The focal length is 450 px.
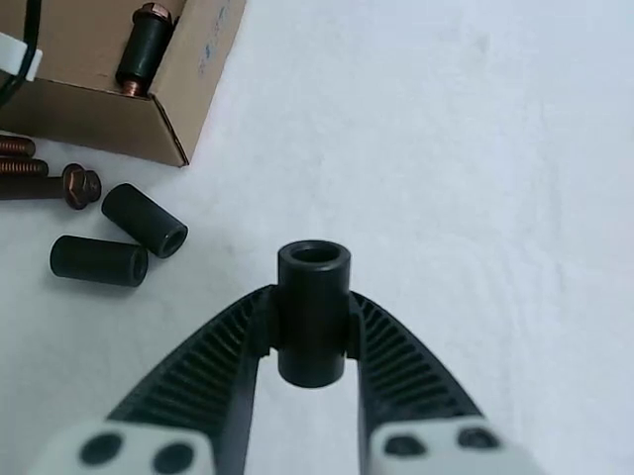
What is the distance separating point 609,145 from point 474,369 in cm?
14.0

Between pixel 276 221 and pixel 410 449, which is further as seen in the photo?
pixel 276 221

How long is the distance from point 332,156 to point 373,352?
13.9cm

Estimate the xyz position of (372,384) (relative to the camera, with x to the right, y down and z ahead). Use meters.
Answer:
(0.010, 0.030, 0.091)

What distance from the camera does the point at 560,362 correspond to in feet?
0.633

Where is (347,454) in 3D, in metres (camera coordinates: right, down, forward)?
(0.008, 0.086, 0.177)

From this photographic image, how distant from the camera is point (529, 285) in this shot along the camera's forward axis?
0.670 ft

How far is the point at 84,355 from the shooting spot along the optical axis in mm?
186

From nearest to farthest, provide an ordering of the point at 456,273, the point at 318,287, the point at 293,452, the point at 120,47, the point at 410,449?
1. the point at 410,449
2. the point at 318,287
3. the point at 293,452
4. the point at 456,273
5. the point at 120,47

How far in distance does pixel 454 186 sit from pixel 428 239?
32mm

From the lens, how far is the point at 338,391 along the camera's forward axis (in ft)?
0.607

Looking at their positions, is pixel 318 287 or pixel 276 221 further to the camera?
pixel 276 221

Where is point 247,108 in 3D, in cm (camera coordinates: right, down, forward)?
(-4.1, -6.7, 23.1)

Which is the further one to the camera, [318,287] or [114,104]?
[114,104]

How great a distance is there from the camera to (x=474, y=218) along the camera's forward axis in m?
0.215

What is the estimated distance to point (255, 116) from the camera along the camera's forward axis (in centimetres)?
23.0

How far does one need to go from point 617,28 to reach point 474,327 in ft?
0.664

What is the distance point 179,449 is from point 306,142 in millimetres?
176

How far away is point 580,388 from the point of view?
0.622 ft

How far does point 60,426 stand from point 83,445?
0.428ft

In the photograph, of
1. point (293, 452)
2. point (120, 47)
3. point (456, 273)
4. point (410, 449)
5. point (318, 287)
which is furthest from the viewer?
point (120, 47)

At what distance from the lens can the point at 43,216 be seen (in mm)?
206

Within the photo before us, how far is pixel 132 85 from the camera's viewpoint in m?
0.218
